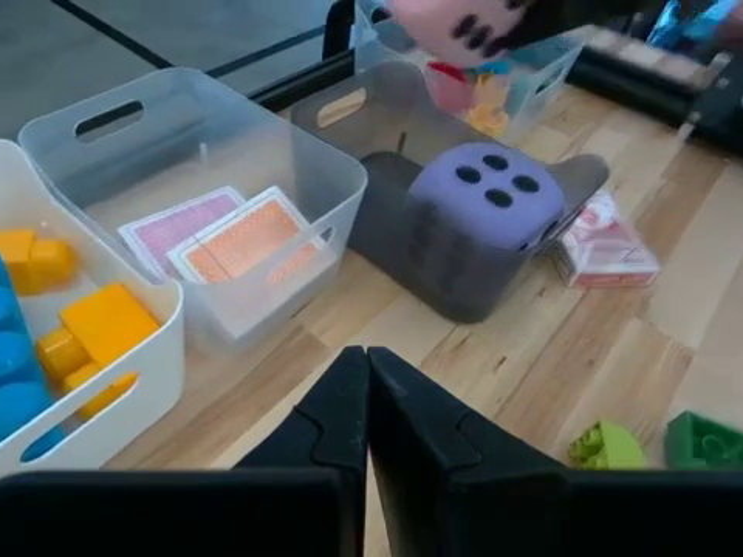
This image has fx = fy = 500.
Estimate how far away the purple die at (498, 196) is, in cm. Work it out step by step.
True size: about 8.2 cm
Opposite edges: (438, 157), (549, 230)
Apparent size = sqrt((549 - 438)^2 + (230 - 157)^2) = 133 px
Distance from the camera = focal length * true size / apparent size = 500 * 8.2 / 133 = 30.8 cm
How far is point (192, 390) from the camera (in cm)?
29.7
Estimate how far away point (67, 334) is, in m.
0.29
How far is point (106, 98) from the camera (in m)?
0.35
